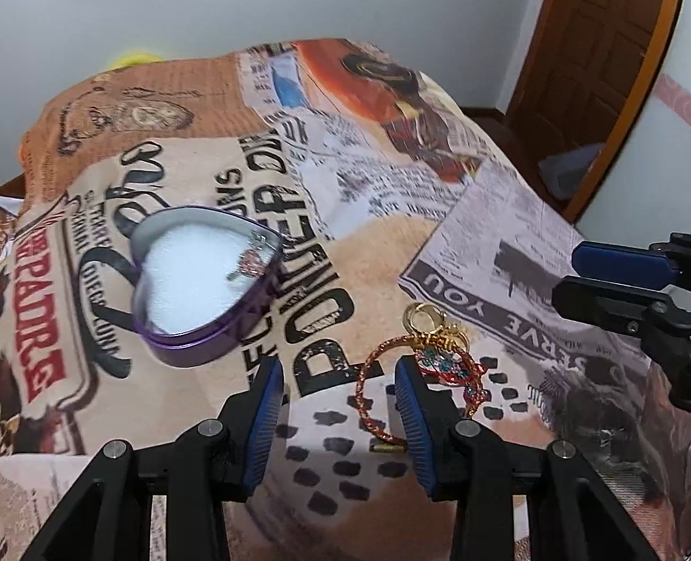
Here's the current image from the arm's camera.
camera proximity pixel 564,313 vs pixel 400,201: pixel 564,313
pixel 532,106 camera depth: 1616 mm
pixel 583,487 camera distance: 51 mm
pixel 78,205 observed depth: 270 mm
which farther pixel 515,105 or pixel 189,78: pixel 515,105
